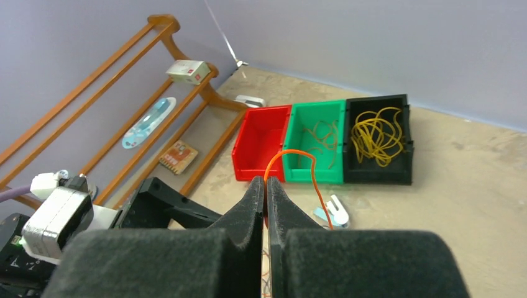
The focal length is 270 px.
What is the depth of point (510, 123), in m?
0.509
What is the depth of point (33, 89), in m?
0.606
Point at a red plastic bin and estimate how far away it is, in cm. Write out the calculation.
Location: (258, 144)
Endpoints: (246, 180), (272, 107)
Size in the image = sqrt((272 - 246)**2 + (180 - 107)**2) = 77 px
Real size ~ 18.8 cm
Distance from the camera = focal length * real size / size in the image = 270 * 18.8 / 77 = 65.9 cm
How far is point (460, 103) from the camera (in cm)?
54.6
